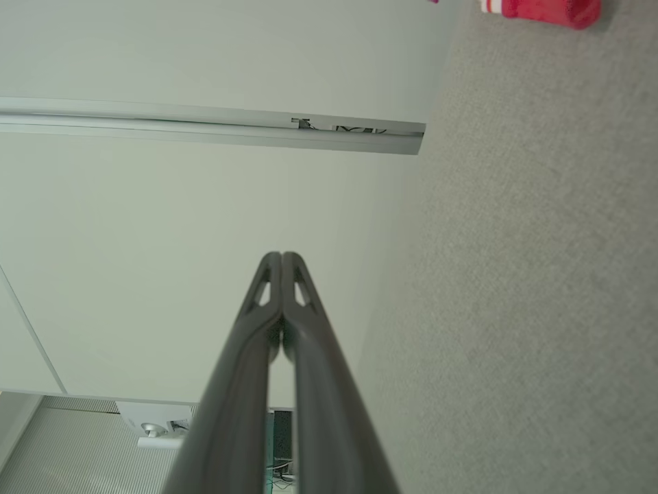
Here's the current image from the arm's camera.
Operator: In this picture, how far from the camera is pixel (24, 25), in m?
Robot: 0.502 m
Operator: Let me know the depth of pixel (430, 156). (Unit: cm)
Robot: 36.4 cm
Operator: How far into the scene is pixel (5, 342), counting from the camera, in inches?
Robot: 36.6 in
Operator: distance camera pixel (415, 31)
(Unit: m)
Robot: 0.575 m
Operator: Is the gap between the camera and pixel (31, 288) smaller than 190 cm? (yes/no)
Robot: yes
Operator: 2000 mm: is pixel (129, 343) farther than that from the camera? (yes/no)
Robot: no
